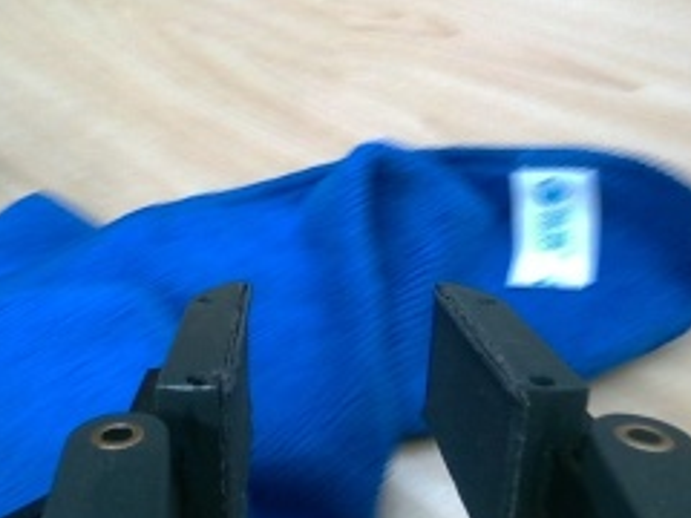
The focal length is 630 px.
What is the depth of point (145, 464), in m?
0.06
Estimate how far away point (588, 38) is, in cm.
23.9
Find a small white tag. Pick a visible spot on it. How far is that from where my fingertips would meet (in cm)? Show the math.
Where the fingertips would meet: pixel (335, 341), depth: about 11.2 cm
Small white tag: pixel (557, 211), depth: about 17.6 cm
Ahead = object depth - fingertip depth = 17.6 - 11.2 = 6.4 cm
Right of the fingertips: about 6.8 cm
Down from the fingertips: about -3.2 cm
Total distance = sqrt(ahead^2 + right^2 + down^2) = sqrt(6.4^2 + 6.8^2 + (-3.2)^2) = 9.9 cm
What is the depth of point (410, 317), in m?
0.16
